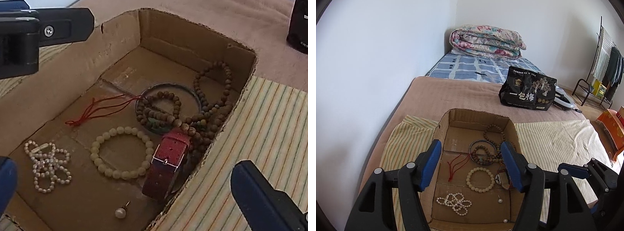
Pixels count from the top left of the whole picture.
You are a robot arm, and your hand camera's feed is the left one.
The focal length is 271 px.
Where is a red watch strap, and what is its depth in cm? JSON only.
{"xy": [166, 165], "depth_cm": 18.5}
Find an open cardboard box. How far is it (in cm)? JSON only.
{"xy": [119, 35], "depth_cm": 33.6}
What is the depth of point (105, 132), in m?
0.270
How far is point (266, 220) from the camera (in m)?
0.075
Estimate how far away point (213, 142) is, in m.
0.188
